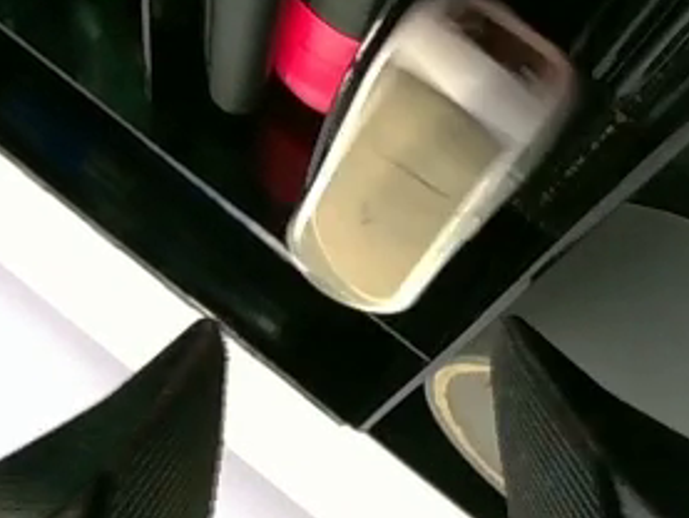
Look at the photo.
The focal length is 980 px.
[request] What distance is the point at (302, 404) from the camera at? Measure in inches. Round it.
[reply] That's 21 inches.
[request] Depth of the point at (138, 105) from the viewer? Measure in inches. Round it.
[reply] Roughly 8 inches.
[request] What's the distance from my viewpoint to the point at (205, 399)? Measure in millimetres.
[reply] Close to 127 millimetres.
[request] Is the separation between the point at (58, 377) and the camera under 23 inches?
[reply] nope
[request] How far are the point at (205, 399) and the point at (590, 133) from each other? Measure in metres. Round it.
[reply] About 0.09 metres.
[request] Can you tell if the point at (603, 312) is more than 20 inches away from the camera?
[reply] nope
